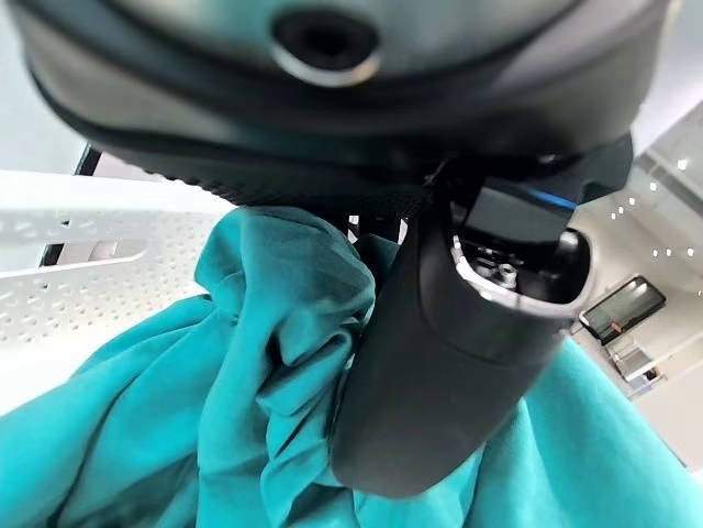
<question>How much depth separates pixel (579, 171) from pixel (546, 406)? I need it in cm.</question>
<answer>3.8</answer>
<question>How much depth separates pixel (430, 306) from pixel (560, 369)? I need it in cm.</question>
<answer>3.8</answer>
<question>Depth of pixel (383, 446) from the viewer? I need it in cm.</question>
<answer>7.6</answer>
<question>If I'm looking through this camera, how far away is pixel (681, 476)? I need it in cm.</question>
<answer>8.8</answer>
<question>Range to pixel (56, 397)? I need it in cm.</question>
<answer>8.9</answer>
<question>How far from pixel (560, 369) is pixel (56, 397)? I need it in cm.</question>
<answer>14.2</answer>
